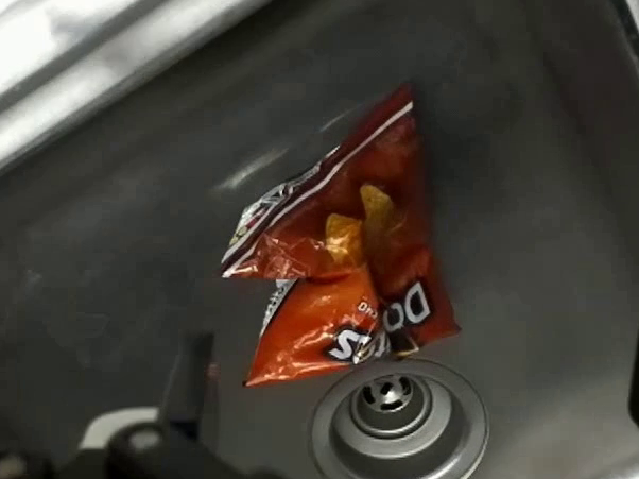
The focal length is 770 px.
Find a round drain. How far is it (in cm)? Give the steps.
Position in the image: (401, 420)
Opposite edges: (310, 446), (486, 423)
Size in the image = √((486 − 310)² + (446 − 423)²) = 177 px
Actual size ≈ 11.5 cm
Distance = focal length × actual size ÷ size in the image = 770 × 11.5 ÷ 177 = 50.0 cm
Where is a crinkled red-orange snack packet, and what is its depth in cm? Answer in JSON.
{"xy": [330, 237], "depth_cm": 35.6}
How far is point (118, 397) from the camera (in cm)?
47.1
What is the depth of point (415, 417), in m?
0.519
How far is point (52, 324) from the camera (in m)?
0.448
